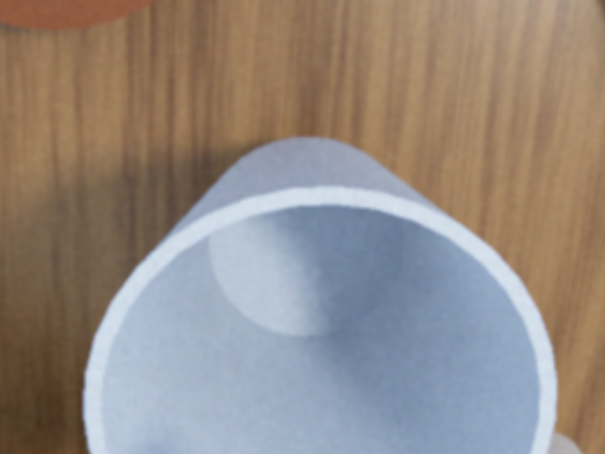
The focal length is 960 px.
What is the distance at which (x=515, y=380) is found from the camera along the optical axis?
19.6cm

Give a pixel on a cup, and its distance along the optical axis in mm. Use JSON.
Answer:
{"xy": [319, 385], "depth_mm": 267}

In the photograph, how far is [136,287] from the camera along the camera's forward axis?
0.571ft

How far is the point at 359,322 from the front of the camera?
0.291 m

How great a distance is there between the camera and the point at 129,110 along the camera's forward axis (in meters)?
0.276
